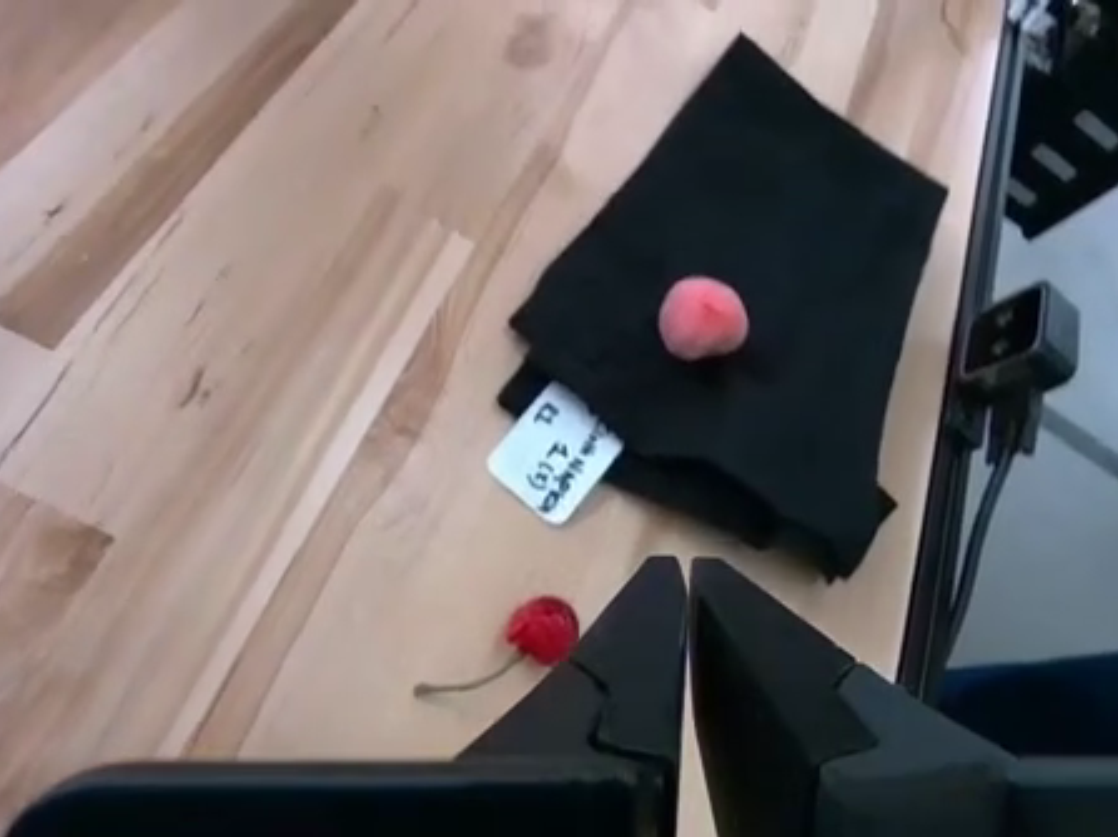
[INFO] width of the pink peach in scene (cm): 3.4
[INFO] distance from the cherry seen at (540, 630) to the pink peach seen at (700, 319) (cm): 13.3
